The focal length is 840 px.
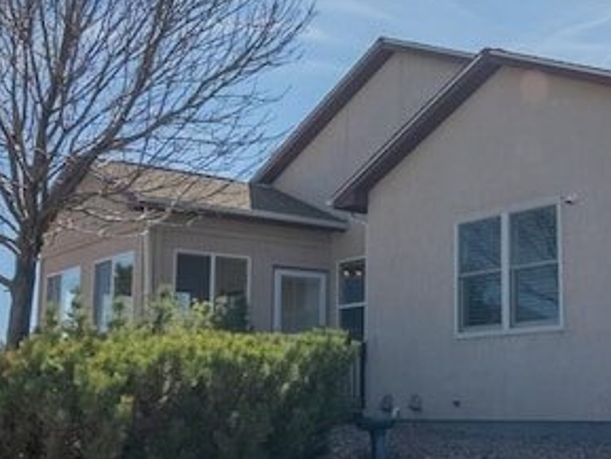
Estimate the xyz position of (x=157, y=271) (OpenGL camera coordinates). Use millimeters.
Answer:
(-2289, -689, -13663)

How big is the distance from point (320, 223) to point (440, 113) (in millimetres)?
4530

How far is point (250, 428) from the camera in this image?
620cm

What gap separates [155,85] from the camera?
8432 mm

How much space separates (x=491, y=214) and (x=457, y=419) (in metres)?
2.54

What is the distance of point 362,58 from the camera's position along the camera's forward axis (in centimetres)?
1573

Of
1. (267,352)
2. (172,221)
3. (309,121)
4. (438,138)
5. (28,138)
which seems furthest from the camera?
(309,121)

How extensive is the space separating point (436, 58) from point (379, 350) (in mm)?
5688

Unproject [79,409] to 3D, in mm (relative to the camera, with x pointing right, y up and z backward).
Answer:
(-1402, -1134, -5423)

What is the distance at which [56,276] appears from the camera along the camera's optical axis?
17473mm

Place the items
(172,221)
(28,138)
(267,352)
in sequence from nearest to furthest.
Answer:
(267,352) → (28,138) → (172,221)

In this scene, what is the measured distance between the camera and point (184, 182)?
10.2 metres

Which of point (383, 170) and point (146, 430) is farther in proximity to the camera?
point (383, 170)

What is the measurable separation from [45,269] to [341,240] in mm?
6361

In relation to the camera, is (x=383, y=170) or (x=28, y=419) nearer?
(x=28, y=419)

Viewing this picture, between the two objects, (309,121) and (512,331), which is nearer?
(512,331)

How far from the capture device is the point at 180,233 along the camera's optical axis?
45.5 ft

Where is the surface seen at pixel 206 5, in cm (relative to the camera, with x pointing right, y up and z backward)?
(-90, 209, -838)

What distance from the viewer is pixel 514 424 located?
9.28 meters

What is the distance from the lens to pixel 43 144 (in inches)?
328

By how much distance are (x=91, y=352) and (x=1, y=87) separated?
313 centimetres

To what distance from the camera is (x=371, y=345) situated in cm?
1175

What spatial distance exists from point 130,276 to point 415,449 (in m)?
7.76
